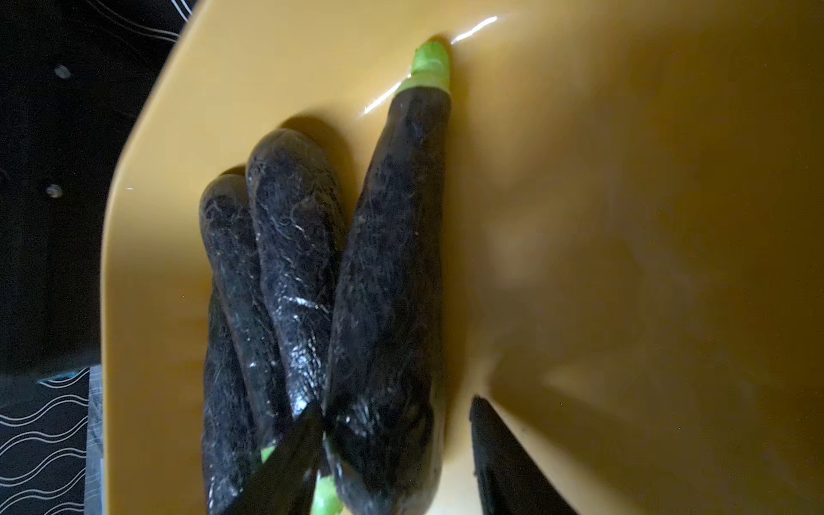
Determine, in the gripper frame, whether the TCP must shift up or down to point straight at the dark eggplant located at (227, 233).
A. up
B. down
A. up
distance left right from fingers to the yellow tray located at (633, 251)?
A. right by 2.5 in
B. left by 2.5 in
A. right by 2.5 in
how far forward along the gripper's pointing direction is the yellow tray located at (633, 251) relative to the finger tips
0.3 in
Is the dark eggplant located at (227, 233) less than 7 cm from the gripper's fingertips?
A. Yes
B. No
B. No
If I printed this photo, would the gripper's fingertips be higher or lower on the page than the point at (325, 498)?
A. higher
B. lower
A. higher
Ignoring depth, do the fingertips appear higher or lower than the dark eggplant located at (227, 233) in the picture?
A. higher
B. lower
B. lower
